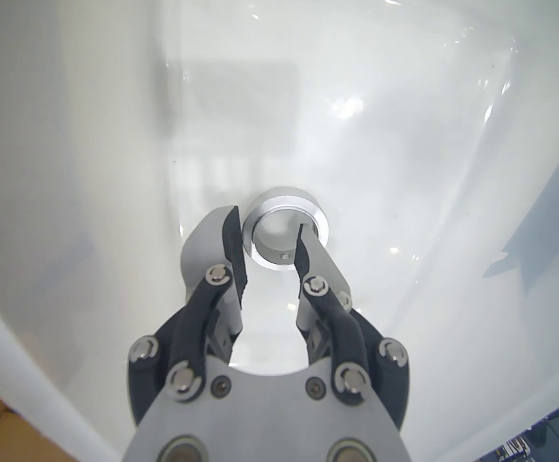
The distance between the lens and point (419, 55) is 103 millimetres.
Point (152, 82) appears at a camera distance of 96 millimetres.
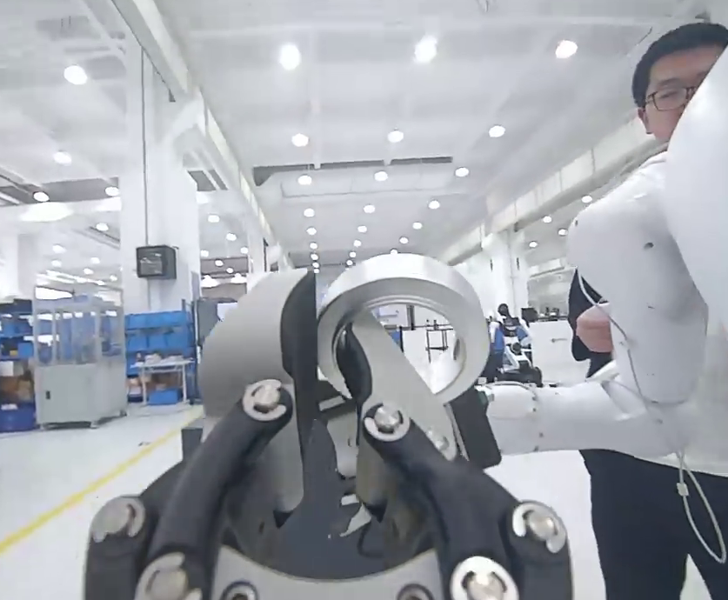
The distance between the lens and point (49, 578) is 1781 millimetres.
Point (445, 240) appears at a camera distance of 10579 millimetres.
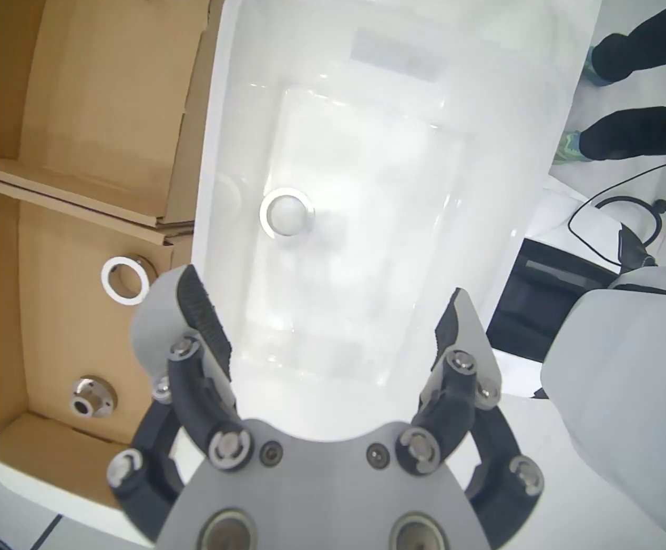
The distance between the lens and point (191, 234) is 213 millimetres.
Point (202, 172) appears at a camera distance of 142 millimetres.
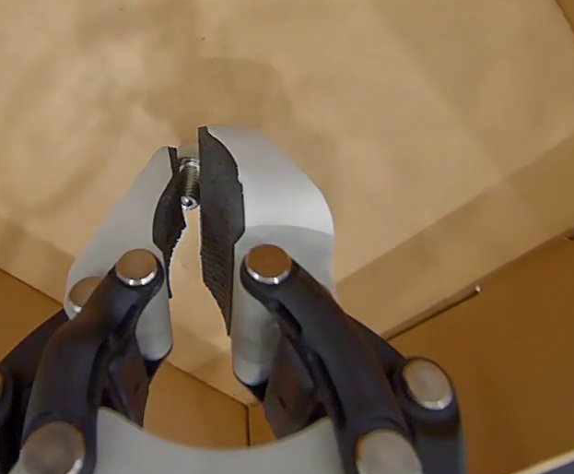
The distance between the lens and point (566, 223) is 179 millimetres.
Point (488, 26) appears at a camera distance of 123 millimetres.
